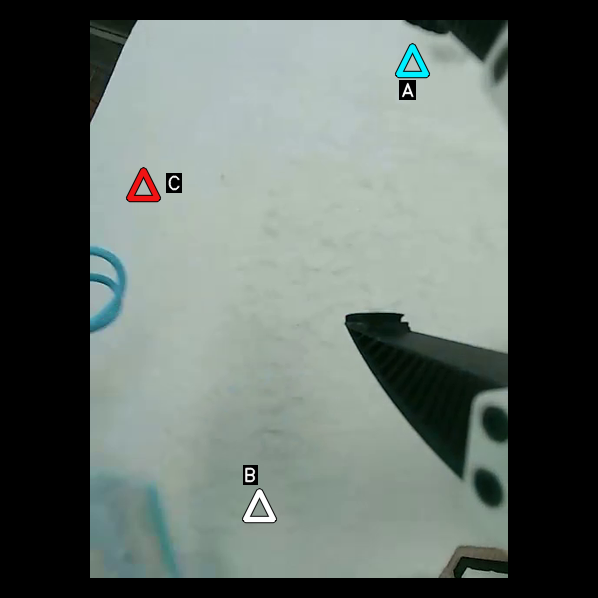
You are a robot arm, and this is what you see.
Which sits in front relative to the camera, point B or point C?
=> point B
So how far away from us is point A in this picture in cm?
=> approx. 33.6 centimetres
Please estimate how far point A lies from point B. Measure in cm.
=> approx. 40.0 centimetres
